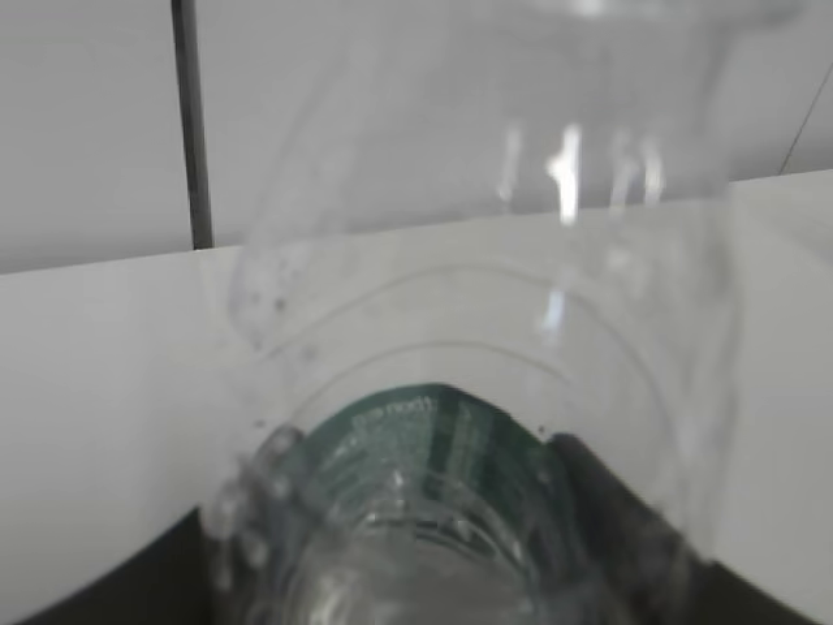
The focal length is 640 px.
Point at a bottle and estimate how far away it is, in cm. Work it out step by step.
Position in the image: (484, 300)
Edges: (235, 271), (735, 345)
Apparent size = √((735 - 235)² + (345 - 271)²) = 505 px
Physical size ≈ 21.4 cm
Depth = focal length · physical size / apparent size = 640 · 21.4 / 505 = 27.1 cm
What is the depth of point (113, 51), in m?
0.232
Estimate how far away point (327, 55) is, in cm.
26.3
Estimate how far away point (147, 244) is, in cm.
28.0
